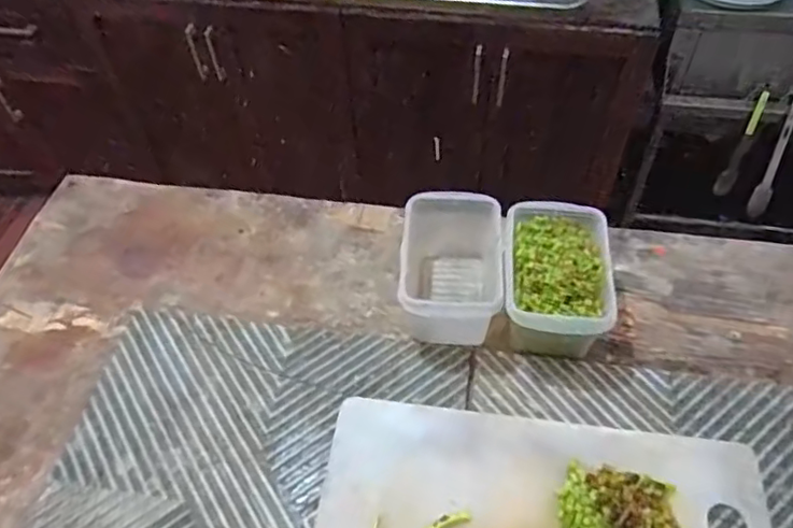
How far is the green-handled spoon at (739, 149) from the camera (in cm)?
134.5
